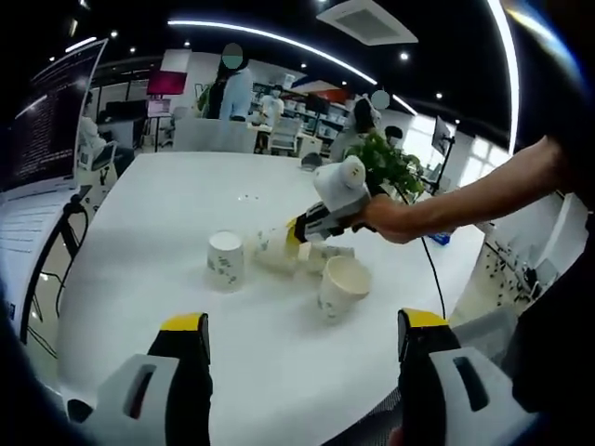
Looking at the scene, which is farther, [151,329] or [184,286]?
[184,286]

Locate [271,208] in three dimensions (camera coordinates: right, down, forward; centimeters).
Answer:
(-9.5, -4.4, 57.9)

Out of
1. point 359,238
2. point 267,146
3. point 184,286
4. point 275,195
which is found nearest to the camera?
point 184,286

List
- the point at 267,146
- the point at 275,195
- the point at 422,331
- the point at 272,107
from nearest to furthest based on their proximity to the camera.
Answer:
the point at 422,331
the point at 275,195
the point at 267,146
the point at 272,107

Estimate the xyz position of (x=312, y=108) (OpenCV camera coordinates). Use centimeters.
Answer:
(18.6, -213.2, 319.3)

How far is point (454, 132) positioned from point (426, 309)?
18.053ft

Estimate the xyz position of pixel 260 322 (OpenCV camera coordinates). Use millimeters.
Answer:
(-63, 150, 265)

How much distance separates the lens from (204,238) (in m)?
0.39

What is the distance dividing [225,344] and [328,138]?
15.821 ft

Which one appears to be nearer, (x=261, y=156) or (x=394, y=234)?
(x=394, y=234)

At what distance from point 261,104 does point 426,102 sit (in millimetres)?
3959

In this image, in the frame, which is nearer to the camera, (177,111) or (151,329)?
(151,329)

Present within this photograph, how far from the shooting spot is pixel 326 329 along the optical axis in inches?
11.11

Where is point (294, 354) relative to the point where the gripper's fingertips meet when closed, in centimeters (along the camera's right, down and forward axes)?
(-1.0, 13.5, 10.9)

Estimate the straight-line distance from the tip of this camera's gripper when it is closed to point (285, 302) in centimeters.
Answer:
20.6

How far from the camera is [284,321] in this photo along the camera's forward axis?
27.8cm

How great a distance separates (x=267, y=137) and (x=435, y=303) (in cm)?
285.9

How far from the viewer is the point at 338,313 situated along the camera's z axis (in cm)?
27.1

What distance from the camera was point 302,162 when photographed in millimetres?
1076

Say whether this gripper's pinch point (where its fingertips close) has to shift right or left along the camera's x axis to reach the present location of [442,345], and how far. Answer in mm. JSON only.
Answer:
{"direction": "right", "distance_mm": 66}

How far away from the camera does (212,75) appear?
9.835 ft

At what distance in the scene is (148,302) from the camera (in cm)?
21.9

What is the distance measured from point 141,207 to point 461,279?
103.4 cm

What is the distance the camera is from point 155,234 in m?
0.34

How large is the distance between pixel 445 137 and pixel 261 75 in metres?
4.01

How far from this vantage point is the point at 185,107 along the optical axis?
290.8 cm

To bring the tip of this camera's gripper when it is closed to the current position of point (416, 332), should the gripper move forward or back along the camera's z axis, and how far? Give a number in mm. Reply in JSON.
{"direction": "back", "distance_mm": 49}
